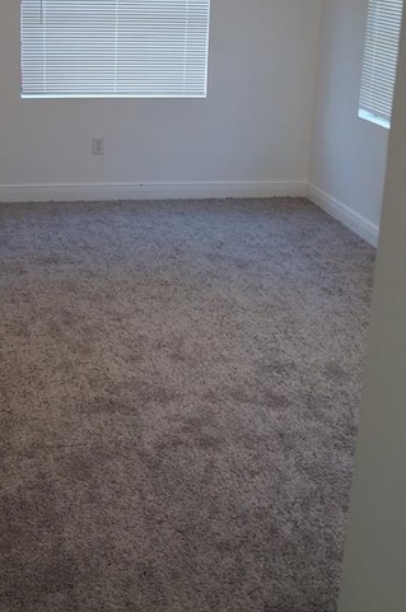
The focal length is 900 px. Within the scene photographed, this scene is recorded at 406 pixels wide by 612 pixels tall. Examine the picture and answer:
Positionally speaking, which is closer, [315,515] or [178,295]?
[315,515]

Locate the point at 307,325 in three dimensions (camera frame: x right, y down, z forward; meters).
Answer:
(0.52, 0.09, 4.52)

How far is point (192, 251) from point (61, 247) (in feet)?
2.60

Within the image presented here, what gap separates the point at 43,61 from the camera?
5962mm

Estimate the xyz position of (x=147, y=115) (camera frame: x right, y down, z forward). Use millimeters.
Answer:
(-393, -1342, 6248)

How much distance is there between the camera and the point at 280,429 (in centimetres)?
355

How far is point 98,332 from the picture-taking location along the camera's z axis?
14.1ft

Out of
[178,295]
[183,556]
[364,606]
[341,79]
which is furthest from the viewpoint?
[341,79]

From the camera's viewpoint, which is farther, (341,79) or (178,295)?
(341,79)

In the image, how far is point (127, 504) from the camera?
119 inches

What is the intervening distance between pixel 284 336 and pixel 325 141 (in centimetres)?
242

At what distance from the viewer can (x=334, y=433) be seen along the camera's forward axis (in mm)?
3551

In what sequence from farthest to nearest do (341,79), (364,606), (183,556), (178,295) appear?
(341,79) > (178,295) > (183,556) > (364,606)

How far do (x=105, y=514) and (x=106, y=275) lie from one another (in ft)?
7.27

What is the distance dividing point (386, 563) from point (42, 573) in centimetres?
132

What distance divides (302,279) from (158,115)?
73.6 inches

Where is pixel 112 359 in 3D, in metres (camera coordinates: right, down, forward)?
(-0.41, 0.24, 4.04)

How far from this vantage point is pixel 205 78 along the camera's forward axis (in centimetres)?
627

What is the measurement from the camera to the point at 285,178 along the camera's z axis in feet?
21.9

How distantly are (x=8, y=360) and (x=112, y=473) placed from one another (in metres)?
1.01

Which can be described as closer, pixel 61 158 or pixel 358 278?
pixel 358 278

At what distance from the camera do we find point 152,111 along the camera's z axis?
6.25 m

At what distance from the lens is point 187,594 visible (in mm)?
2654
